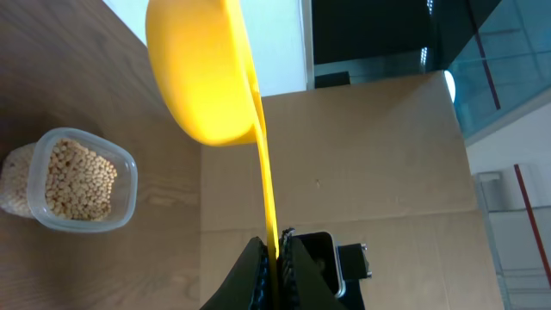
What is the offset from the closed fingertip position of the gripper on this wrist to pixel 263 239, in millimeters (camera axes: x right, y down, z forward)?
(-38, 202, 684)

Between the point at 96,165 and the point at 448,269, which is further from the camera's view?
the point at 448,269

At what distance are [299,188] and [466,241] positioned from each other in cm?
42.1

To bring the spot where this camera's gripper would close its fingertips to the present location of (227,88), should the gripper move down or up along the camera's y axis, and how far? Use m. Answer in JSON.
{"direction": "up", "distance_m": 0.053}

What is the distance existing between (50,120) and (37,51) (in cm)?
9.3

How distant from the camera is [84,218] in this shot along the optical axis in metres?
0.352

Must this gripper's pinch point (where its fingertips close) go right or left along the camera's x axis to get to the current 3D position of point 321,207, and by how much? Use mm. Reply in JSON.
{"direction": "right", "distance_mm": 119}

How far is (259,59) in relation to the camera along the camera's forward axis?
71.5 cm

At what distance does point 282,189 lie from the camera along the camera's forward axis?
2.593 feet

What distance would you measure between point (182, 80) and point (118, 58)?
55.8 centimetres

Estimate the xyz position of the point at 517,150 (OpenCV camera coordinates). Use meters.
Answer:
(1.544, -0.032, 1.779)

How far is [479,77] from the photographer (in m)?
2.079

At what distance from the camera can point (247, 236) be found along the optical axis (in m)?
0.795

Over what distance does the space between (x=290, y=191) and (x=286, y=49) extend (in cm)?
37.4

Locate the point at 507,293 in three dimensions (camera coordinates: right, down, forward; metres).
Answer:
(1.632, 0.981, 1.967)

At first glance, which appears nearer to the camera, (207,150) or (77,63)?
(77,63)

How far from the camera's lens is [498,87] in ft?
5.988

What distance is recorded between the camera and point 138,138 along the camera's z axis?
579 mm

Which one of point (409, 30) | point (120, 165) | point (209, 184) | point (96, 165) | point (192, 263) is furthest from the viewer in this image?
point (209, 184)

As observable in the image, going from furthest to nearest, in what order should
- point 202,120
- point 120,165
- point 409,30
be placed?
point 409,30 > point 120,165 > point 202,120

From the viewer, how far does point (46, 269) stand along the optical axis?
35.6cm

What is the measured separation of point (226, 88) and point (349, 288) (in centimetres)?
16.0

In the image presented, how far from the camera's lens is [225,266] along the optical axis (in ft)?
2.591

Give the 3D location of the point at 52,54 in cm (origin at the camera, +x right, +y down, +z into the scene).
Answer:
(-31.9, -14.3, 39.3)

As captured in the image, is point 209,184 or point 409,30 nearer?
point 409,30

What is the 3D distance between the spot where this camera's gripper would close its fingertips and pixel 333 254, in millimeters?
101

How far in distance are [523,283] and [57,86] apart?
9.077 feet
